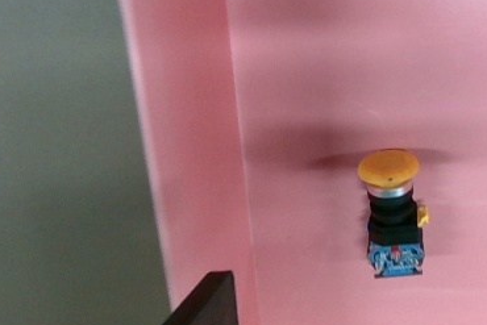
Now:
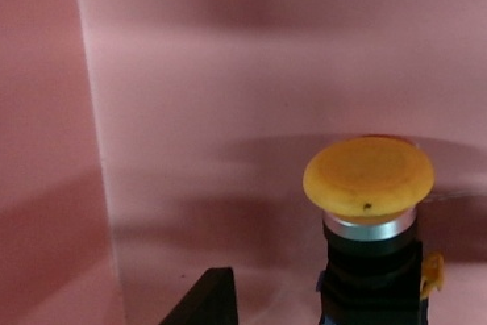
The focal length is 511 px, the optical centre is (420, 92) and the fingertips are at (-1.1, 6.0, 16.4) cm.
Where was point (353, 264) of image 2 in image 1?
[383, 211]
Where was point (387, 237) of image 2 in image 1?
[399, 195]
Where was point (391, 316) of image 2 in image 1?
[404, 235]
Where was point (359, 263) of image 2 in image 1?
[387, 210]
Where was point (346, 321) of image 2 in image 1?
[382, 241]
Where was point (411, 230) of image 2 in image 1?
[410, 192]
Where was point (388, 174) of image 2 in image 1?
[398, 165]
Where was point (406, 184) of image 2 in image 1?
[406, 169]
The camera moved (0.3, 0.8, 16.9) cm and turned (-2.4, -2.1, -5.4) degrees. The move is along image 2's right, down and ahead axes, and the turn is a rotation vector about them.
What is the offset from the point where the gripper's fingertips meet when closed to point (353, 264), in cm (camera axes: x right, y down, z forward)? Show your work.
In image 1: (383, 211)
Lens distortion: small
Without the rotation = (383, 211) rotated by (2.4, 2.1, 5.4) degrees = (392, 185)
Parallax in y = 185 - 264 = -79 px
Pixels from centre = 185 - 92 = 93 px
Depth = (focal length × move down - pixels from centre × move ahead) / parallax = (511 × 0.8 - 93 × 16.9) / (-79) = (408.8 - 1571.7) / (-79) = -1162.9 / (-79) = 14.7 cm
Right of the camera = (x - centre x) × depth / focal length = (353 - 420) × 14.7 / 511 = -1.9 cm
Down from the camera = (y - centre y) × depth / focal length = (264 - 92) × 14.7 / 511 = 4.9 cm
Offset = (right, down, depth) - fingertips = (-1.9, 4.9, 14.7) - (-1.1, 6.0, 16.4) = (-0.8, -1.1, -1.7) cm
Between the fingers? maybe
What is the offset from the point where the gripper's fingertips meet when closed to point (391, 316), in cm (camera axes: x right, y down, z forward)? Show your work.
In image 1: (404, 235)
Lens distortion: small
Without the rotation = (404, 235) rotated by (2.4, 2.1, 5.4) degrees = (411, 211)
Parallax in y = 211 - 316 = -105 px
Pixels from centre = 211 - 92 = 119 px
Depth = (focal length × move down - pixels from centre × move ahead) / parallax = (511 × 0.8 - 119 × 16.9) / (-105) = (408.8 - 2011.1) / (-105) = -1602.3 / (-105) = 15.3 cm
Right of the camera = (x - centre x) × depth / focal length = (391 - 420) × 15.3 / 511 = -0.9 cm
Down from the camera = (y - centre y) × depth / focal length = (316 - 92) × 15.3 / 511 = 6.7 cm
Offset = (right, down, depth) - fingertips = (-0.9, 6.7, 15.3) - (-1.1, 6.0, 16.4) = (0.2, 0.7, -1.1) cm
Between the fingers? yes
